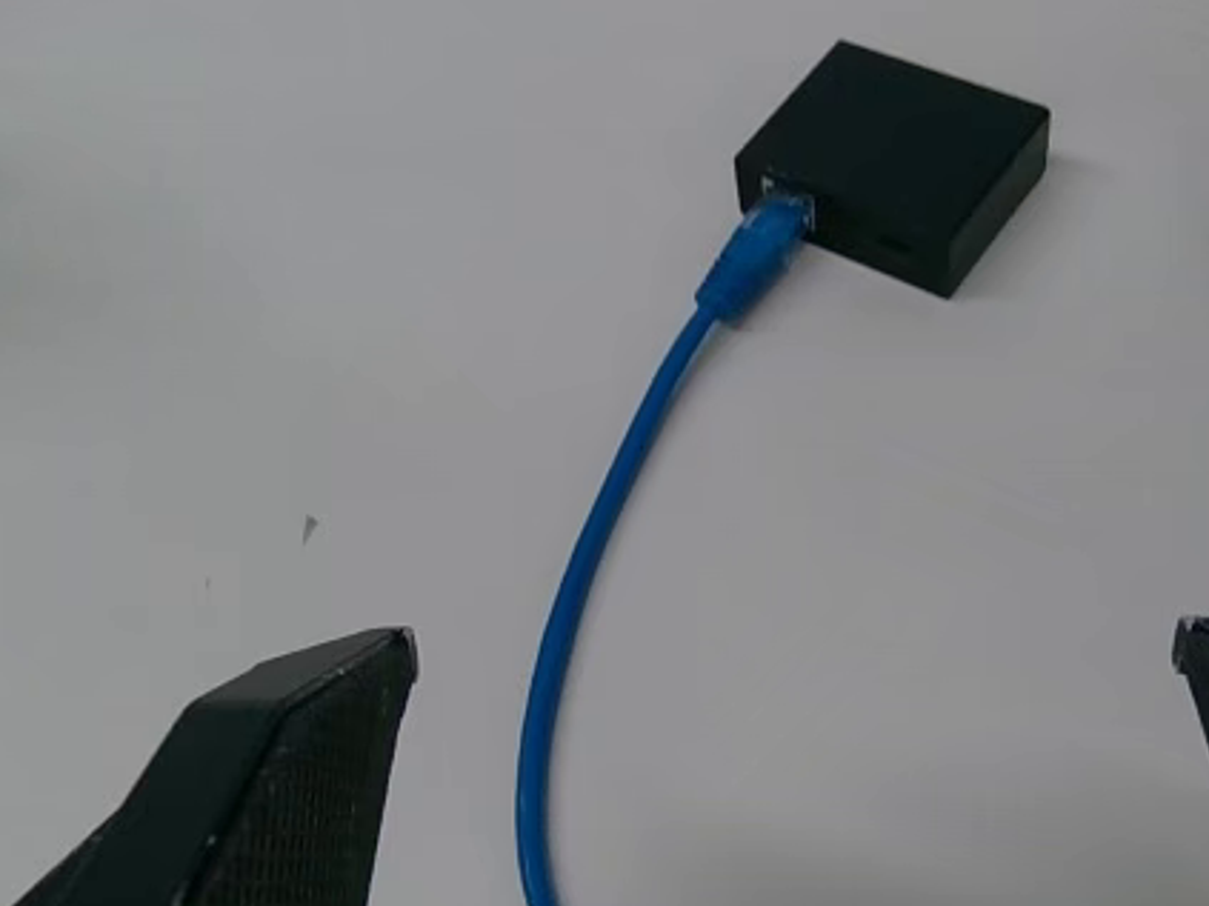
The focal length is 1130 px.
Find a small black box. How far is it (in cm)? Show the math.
Position in the image: (916, 161)
Opposite edges: (778, 111), (1013, 210)
Size in the image = √((1013 - 778)² + (210 - 111)²) = 255 px
True size ≈ 6.1 cm
Depth = focal length · true size / size in the image = 1130 · 6.1 / 255 = 27.0 cm
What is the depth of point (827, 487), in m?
0.243
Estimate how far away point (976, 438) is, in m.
0.243
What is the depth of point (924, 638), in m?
0.220
